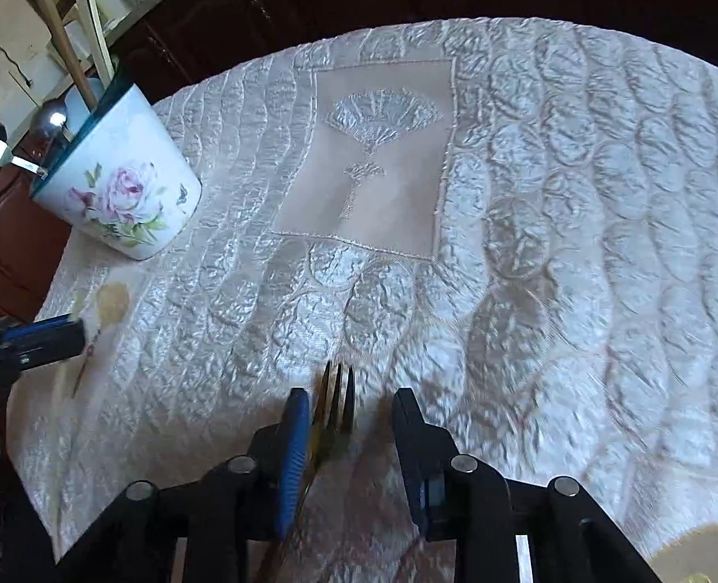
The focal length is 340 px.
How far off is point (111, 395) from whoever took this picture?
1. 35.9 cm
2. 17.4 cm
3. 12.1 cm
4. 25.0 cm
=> 2
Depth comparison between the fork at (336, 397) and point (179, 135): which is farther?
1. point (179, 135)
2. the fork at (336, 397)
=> 1
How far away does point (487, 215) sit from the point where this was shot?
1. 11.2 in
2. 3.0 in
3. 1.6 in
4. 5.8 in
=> 4
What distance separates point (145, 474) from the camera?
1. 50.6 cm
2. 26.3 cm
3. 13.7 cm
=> 3
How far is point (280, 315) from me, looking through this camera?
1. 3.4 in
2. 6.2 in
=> 2
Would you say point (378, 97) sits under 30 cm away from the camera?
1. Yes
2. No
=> 1
